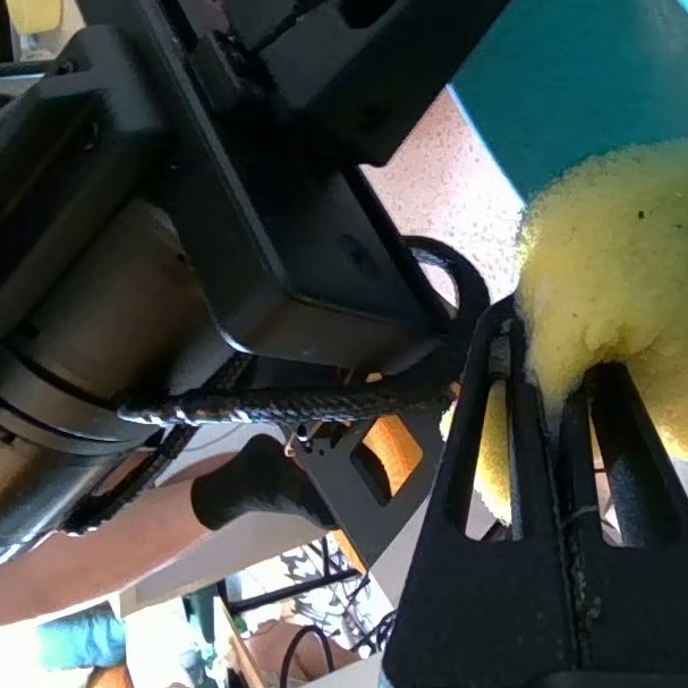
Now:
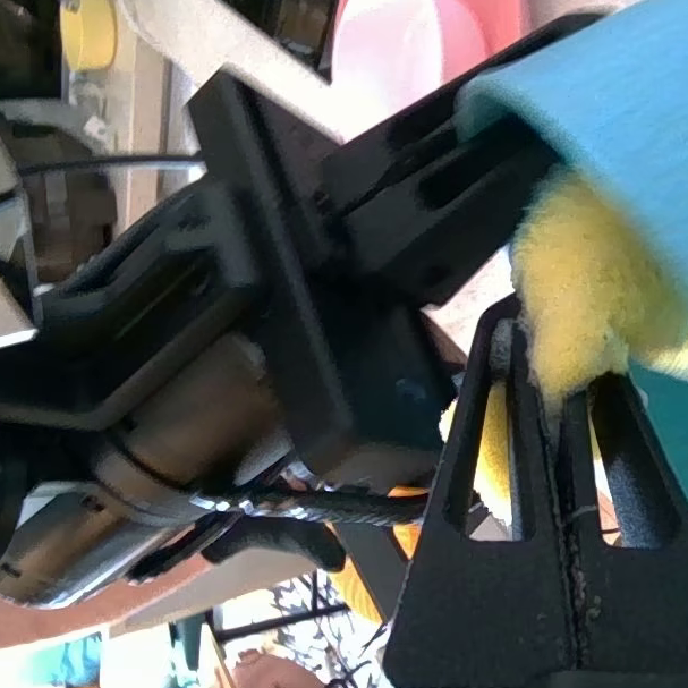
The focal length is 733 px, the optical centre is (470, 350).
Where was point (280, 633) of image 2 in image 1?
[297, 601]
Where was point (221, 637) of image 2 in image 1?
[236, 608]
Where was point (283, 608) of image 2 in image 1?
[298, 577]
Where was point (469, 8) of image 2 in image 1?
out of view
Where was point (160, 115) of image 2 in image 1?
hidden
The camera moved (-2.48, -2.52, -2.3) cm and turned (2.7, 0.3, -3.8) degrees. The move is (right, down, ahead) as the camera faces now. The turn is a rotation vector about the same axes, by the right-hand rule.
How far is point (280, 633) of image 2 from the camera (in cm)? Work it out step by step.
In image 1: (297, 601)
Lens distortion: small
Without the rotation = (297, 601) rotated by (-2.7, -0.3, 3.8) degrees = (272, 628)
Shift in x = 272 − 280 = -8 px, too small to triangulate
Estimated depth ≈ 223.7 cm
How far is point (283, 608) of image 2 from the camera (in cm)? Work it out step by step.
In image 1: (298, 577)
Lens distortion: small
Without the rotation = (298, 577) rotated by (-2.7, -0.3, 3.8) degrees = (275, 603)
Shift in x = 275 − 283 = -8 px, too small to triangulate
Estimated depth ≈ 230.7 cm
